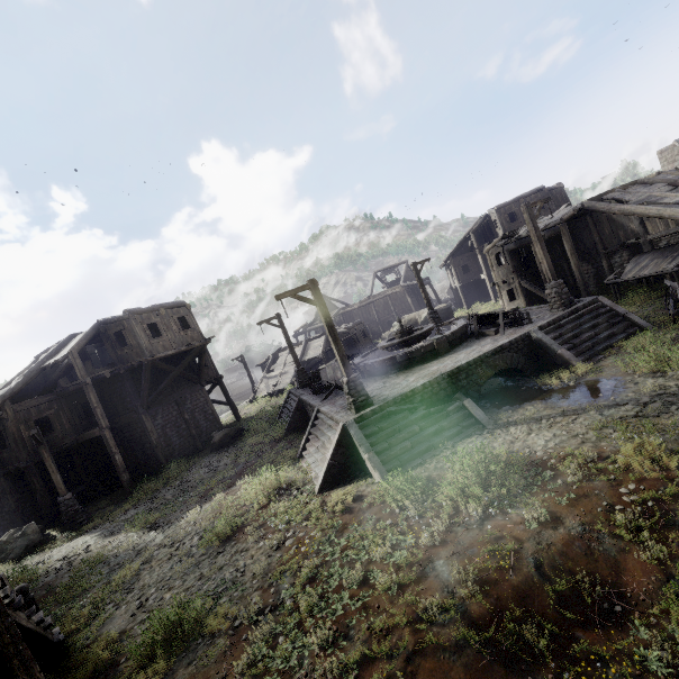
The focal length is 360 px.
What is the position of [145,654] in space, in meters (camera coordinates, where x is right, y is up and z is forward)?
(-3.66, -5.97, 6.94)

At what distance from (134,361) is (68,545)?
31.2ft

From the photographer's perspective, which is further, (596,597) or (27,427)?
(27,427)

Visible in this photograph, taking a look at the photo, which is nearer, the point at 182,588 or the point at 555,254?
the point at 182,588

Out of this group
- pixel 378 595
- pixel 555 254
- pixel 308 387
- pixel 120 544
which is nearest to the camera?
pixel 378 595

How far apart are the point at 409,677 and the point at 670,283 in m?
16.4

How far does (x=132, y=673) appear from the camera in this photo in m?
6.95

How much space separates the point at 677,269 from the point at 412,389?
14.1m

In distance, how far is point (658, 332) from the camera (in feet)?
42.3

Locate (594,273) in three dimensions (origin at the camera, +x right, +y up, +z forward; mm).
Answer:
(16105, 4156, 22488)

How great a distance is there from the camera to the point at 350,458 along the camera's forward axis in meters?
11.5

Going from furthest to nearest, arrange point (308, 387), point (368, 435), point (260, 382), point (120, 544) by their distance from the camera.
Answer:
point (260, 382)
point (308, 387)
point (120, 544)
point (368, 435)

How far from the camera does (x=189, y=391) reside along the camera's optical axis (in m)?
24.9

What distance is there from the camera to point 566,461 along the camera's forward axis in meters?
7.70

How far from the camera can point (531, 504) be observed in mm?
7067

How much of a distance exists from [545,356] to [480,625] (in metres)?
10.6

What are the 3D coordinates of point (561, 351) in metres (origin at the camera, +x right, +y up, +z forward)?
(7.96, -0.42, 12.80)

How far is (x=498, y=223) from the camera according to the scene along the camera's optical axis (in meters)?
33.5

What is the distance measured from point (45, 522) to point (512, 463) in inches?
947

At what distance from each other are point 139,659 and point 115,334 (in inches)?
722

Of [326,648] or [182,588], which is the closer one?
[326,648]

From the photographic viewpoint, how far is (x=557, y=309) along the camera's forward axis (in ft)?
50.1

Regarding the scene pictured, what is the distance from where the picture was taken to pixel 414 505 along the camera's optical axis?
8.38 metres
